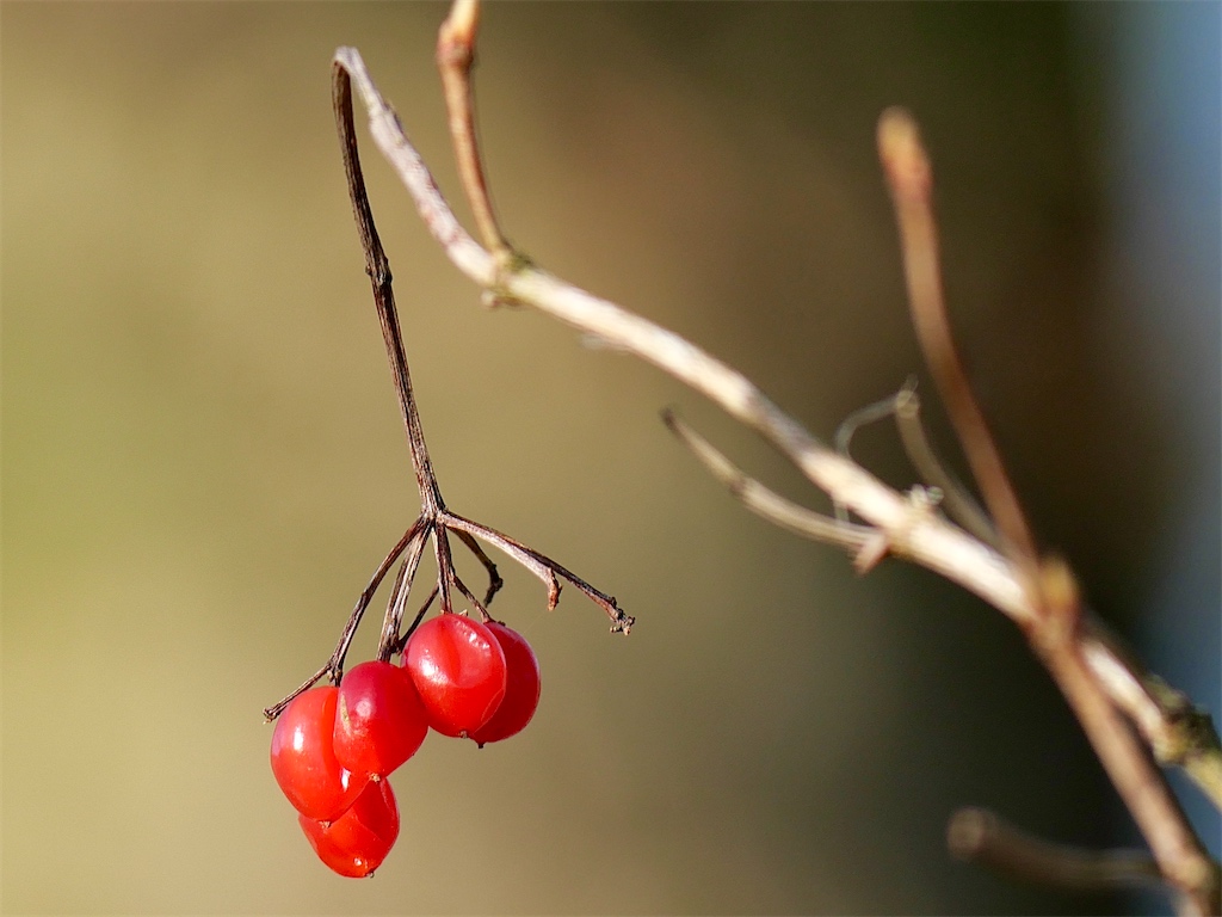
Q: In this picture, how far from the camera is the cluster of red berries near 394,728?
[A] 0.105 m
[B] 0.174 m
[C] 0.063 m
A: [A]
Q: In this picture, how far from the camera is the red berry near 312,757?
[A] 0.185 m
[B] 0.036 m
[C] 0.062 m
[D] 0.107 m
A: [D]
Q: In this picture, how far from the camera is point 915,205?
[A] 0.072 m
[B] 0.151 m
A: [A]
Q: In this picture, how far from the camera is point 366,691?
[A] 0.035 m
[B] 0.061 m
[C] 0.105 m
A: [C]
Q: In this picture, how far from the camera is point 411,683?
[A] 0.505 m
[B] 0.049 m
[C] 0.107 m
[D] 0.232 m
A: [C]
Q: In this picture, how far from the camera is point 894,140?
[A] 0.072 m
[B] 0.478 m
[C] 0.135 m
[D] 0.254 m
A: [A]
